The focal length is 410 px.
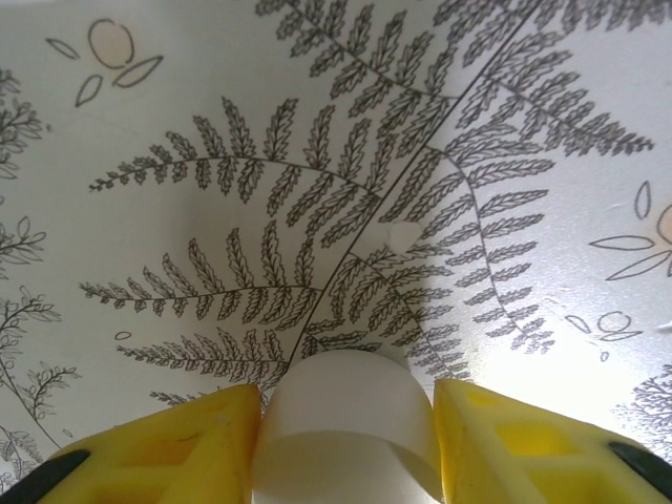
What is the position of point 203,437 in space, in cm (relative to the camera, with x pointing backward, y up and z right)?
(-6.5, -3.0, -2.2)

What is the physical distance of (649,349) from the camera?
8.5 cm

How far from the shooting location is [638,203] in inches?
2.69

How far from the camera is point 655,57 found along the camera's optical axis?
5.7cm

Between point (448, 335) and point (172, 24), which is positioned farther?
point (448, 335)

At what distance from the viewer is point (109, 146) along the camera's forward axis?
0.074 meters

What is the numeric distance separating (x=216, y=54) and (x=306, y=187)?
0.026 m

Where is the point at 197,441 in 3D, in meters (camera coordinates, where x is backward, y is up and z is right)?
(-0.065, -0.030, -0.023)

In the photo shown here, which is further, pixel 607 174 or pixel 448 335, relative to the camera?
pixel 448 335

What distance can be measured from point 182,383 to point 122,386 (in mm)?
19

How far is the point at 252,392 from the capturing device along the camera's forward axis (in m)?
0.085

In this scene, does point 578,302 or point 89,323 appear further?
point 89,323

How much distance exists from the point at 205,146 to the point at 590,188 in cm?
6.6

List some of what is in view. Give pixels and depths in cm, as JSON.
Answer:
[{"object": "white case", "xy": [347, 441], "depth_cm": 6.9}]

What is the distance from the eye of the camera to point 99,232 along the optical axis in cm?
8.5

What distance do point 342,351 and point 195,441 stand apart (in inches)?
1.49

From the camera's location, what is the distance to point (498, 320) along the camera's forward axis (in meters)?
0.085

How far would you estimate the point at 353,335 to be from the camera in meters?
0.093
